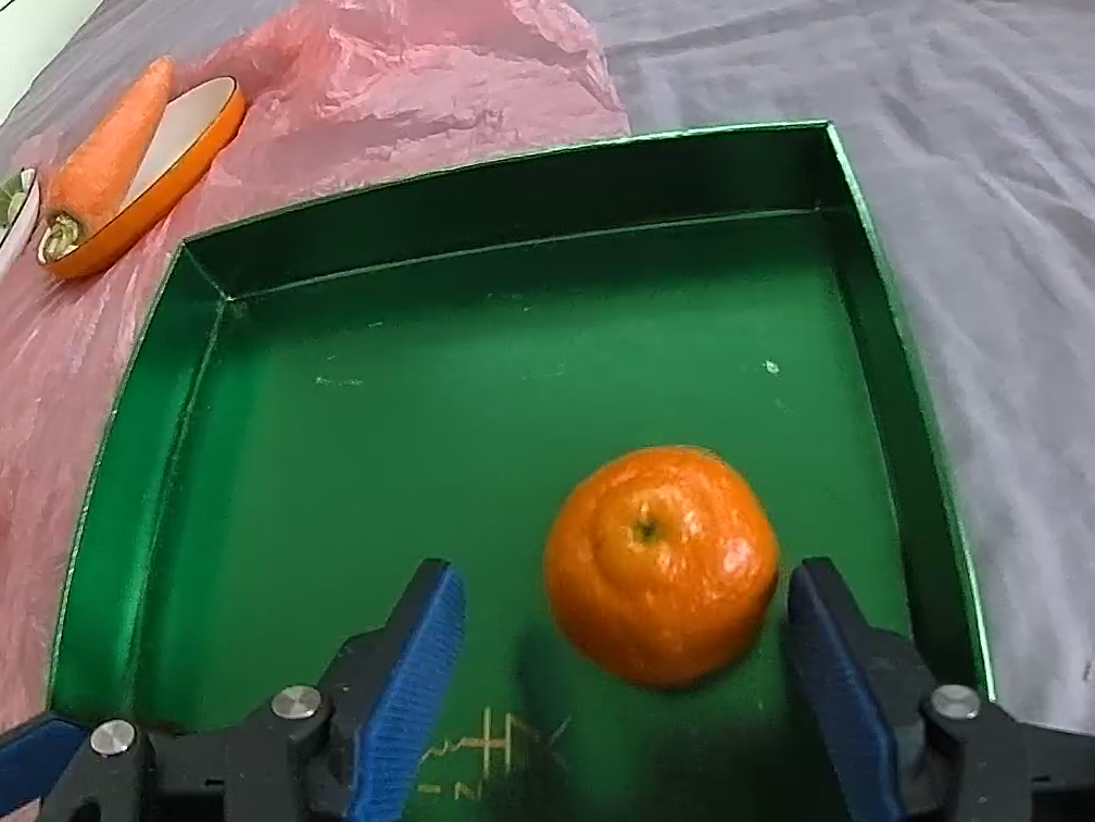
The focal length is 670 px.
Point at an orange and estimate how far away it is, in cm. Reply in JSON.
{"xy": [659, 578], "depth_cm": 10.7}
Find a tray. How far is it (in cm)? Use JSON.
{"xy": [494, 201], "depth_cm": 18.9}
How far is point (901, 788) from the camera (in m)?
0.063
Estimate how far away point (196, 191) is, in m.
0.270
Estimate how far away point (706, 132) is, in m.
0.173
